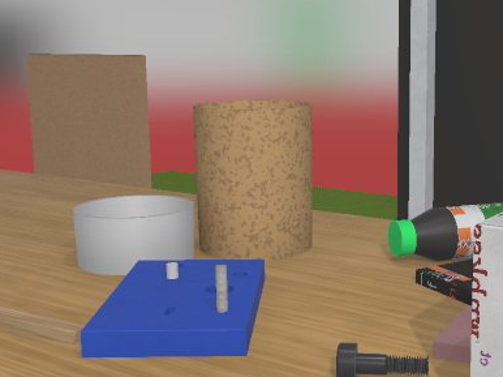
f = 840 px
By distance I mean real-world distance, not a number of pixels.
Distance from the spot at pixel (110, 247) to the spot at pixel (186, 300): 146 mm
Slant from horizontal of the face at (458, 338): 1°
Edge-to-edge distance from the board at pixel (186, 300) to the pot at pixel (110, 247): 17 mm
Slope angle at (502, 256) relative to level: 90°
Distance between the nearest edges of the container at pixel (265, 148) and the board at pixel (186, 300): 57 mm
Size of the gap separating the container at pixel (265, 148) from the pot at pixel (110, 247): 7 mm
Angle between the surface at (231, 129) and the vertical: 0°
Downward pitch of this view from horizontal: 10°
